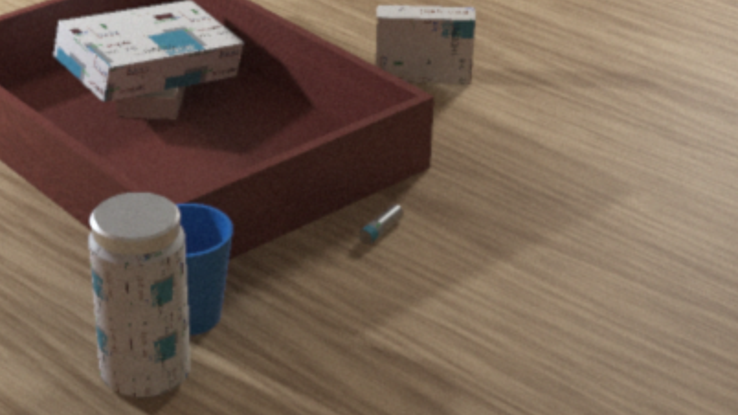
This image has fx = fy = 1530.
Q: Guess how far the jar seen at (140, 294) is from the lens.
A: 3.5 ft
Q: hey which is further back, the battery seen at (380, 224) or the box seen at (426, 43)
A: the box
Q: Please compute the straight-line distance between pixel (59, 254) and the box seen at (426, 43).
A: 1.5 ft
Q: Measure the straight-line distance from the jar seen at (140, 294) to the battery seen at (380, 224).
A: 1.0 ft
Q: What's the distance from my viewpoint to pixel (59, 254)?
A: 4.2 ft
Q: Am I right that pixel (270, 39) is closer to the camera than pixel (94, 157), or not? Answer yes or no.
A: no
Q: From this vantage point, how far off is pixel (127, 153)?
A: 4.7 ft
